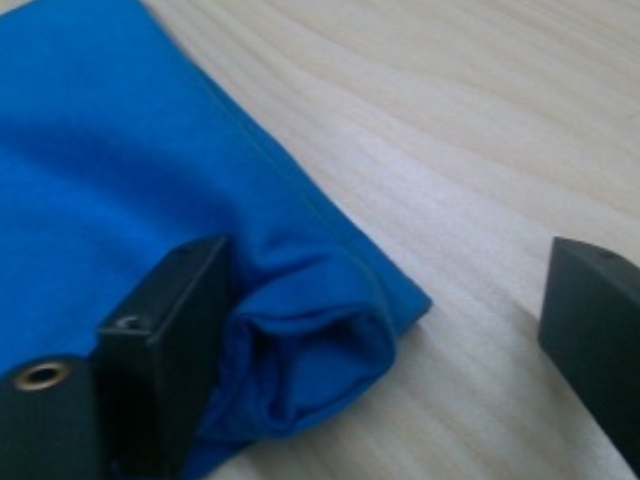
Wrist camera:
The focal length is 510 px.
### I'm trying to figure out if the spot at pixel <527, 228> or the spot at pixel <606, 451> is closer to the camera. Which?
The spot at pixel <606, 451>

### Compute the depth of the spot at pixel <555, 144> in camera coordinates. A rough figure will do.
129 mm

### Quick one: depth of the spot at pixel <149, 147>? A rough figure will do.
103 mm

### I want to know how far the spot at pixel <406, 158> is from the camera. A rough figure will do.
132 mm

